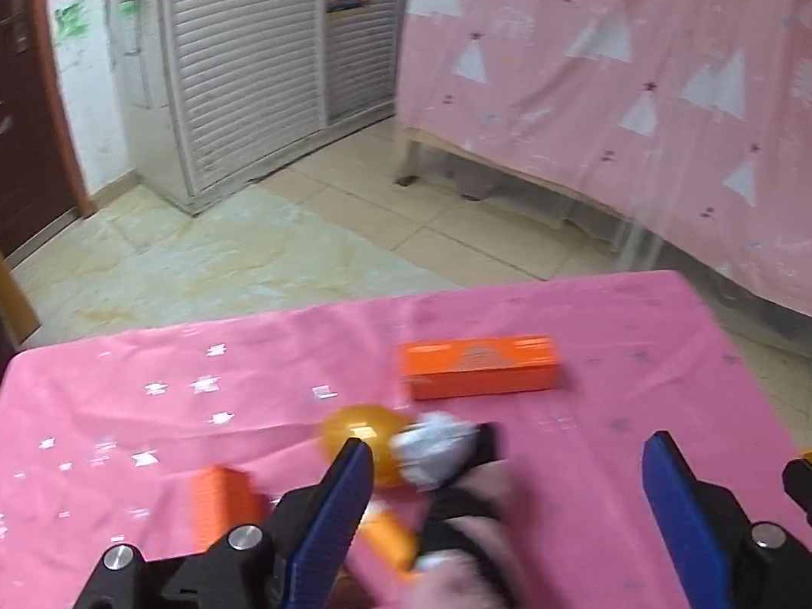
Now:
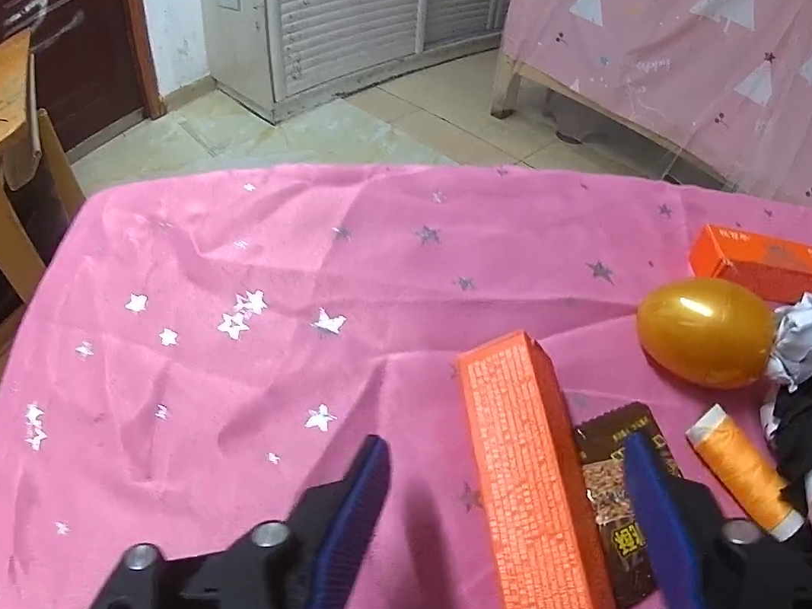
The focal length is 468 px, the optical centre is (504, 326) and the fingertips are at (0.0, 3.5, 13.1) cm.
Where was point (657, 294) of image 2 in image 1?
[333, 419]
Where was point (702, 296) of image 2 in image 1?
[359, 421]
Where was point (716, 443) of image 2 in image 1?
[372, 530]
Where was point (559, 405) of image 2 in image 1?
[249, 506]
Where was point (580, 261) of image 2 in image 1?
[307, 390]
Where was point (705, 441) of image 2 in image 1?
[364, 530]
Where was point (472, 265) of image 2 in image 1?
[231, 404]
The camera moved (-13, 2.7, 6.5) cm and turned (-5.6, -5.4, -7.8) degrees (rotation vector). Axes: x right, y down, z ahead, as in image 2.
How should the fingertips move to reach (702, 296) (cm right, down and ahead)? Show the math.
Match in image 1: (359, 421)
Lens distortion: too large to triangulate
Depth by eye: about 16.0 cm
Right of the camera: about 7.3 cm
Down from the camera: about -1.1 cm
Offset = (right, down, depth) - fingertips = (7.3, -1.1, 16.0) - (0.0, 3.5, 13.1) = (7.3, -4.6, 2.9) cm
Would closing now pinch that exact spot? no
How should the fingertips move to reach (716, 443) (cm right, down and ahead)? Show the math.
Match in image 1: (372, 530)
Lens distortion: too large to triangulate
Depth by eye: about 15.0 cm
Right of the camera: about 7.5 cm
Down from the camera: about 4.1 cm
Offset = (right, down, depth) - fingertips = (7.5, 4.1, 15.0) - (0.0, 3.5, 13.1) = (7.5, 0.6, 1.9) cm
Would closing now pinch that exact spot? no
